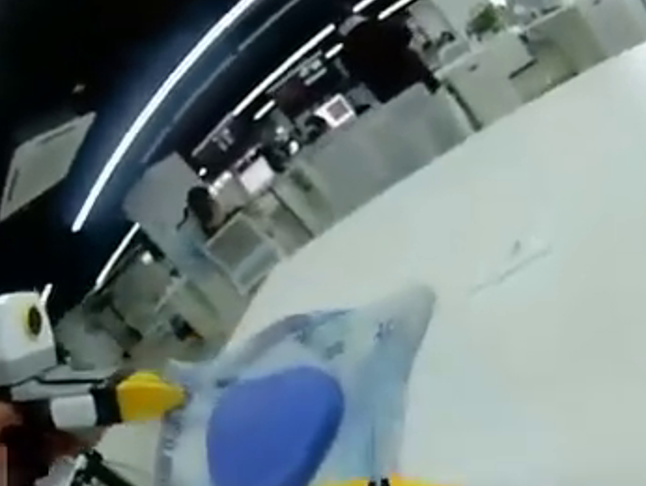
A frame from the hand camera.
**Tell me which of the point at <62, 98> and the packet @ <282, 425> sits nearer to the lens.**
The packet @ <282, 425>.

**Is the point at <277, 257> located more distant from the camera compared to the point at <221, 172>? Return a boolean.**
False

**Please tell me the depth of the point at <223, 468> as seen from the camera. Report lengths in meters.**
Approximately 0.18 metres.

